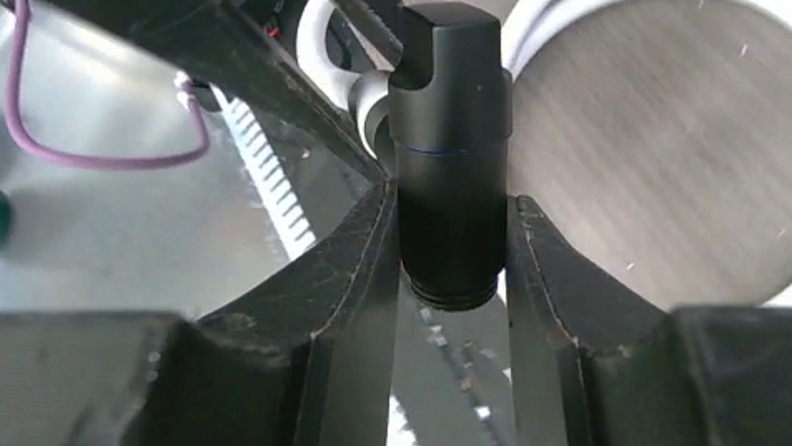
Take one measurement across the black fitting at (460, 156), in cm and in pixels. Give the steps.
Real span ≈ 2.3 cm
Endpoints: (395, 160), (506, 154)
Apparent span = √((506 - 395)² + (160 - 154)²) = 111 px
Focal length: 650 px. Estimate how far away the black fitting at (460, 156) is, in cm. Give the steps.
Distance = focal length · real span / apparent span = 650 · 2.3 / 111 = 13.5 cm
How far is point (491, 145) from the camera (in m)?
0.129
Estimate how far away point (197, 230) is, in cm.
49.4
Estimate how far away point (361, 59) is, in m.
0.444
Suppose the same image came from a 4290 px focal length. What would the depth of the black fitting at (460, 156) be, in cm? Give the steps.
Distance = focal length · real span / apparent span = 4290 · 2.3 / 111 = 88.9 cm
